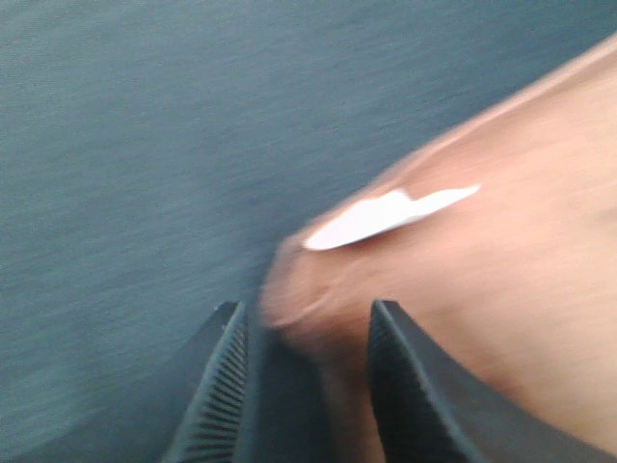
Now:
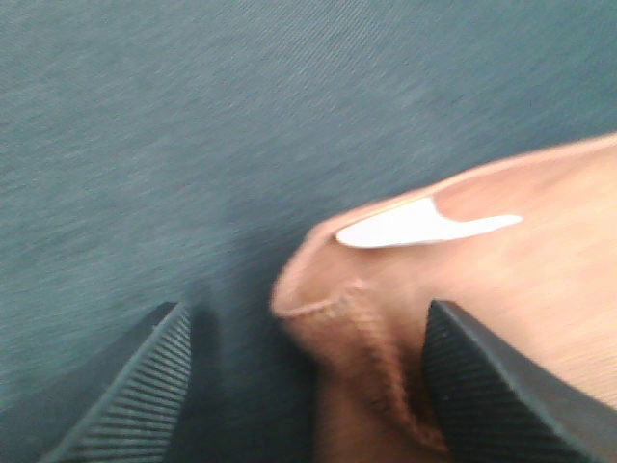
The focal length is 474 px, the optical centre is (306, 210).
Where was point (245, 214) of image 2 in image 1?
[249, 246]
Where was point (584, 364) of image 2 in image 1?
[583, 285]
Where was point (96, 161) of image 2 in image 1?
[114, 240]
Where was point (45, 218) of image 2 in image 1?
[83, 301]
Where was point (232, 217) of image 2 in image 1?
[239, 252]
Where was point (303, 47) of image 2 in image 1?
[265, 92]
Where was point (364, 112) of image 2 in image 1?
[331, 128]
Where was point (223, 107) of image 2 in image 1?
[209, 163]
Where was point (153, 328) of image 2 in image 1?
on the gripper
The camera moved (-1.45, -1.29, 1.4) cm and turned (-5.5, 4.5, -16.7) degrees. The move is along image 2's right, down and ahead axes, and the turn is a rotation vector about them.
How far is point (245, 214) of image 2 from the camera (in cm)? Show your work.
Same point in image 1: (249, 246)
Lens distortion: small
With the camera's turn undone = (249, 246) rotated by (5.5, -4.5, 16.7) degrees = (210, 178)
Parallax in y = 178 - 214 = -36 px
Pixels from centre = 178 - 210 = -32 px
Depth = (focal length × move down - pixels from centre × move ahead) / parallax = (474 × (-1.29) - (-32) × 1.4) / (-36) = (-611.46 - (-44.8)) / (-36) = -566.66 / (-36) = 15.7 cm
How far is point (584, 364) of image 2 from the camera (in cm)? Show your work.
Same point in image 1: (583, 285)
Lens distortion: small
With the camera's turn undone = (583, 285) rotated by (5.5, -4.5, 16.7) degrees = (507, 304)
Parallax in x = 507 - 584 = -77 px
Pixels from centre = 507 - 306 = 201 px
Depth = (focal length × move right - pixels from centre × move ahead) / parallax = (474 × (-1.45) - 201 × 1.4) / (-77) = (-687.3 - 281.4) / (-77) = -968.7 / (-77) = 12.6 cm
